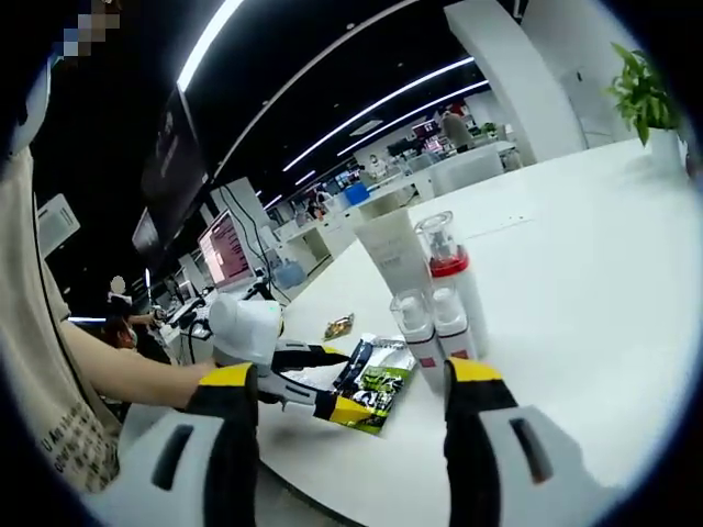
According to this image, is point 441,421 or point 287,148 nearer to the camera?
point 441,421

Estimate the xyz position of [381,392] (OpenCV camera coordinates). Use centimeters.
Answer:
(3.9, 16.0, 25.0)

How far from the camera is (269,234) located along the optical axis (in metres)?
4.021

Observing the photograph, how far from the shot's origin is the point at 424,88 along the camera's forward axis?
4.076 meters

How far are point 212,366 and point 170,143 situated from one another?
64.5 centimetres

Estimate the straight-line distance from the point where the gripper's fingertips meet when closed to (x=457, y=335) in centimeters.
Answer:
9.4

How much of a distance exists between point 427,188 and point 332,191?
334.1 cm

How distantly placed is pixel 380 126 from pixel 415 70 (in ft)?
6.357

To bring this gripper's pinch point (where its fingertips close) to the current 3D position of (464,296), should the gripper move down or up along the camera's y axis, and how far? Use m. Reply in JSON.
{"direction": "up", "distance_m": 0.023}

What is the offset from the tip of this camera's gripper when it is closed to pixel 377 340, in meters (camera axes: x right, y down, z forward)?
(0.033, 0.071, 0.227)

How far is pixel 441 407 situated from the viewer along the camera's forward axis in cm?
19.1

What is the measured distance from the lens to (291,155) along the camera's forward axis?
15.865ft

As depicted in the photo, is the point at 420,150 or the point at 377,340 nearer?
the point at 377,340

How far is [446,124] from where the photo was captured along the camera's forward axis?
3147mm

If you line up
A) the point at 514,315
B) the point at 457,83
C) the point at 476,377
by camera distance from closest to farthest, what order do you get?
the point at 476,377
the point at 514,315
the point at 457,83

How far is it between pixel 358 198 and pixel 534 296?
2963mm

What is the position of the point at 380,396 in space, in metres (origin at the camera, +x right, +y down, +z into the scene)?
(0.038, 0.163, 0.244)

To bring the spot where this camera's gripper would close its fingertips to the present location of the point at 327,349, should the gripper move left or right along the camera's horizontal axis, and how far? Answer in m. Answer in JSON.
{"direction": "left", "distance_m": 0.042}

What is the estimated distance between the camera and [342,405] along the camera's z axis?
8.37 inches

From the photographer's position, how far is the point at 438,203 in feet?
3.074

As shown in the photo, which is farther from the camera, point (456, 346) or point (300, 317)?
point (300, 317)

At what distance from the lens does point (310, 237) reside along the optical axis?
4155mm

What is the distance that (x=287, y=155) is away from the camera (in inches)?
189.32

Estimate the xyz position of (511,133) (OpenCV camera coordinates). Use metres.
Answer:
(2.669, -2.132, 2.658)

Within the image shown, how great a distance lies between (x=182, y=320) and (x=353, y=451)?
0.781m

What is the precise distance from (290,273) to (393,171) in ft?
9.933

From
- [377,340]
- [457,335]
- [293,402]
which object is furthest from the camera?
[377,340]
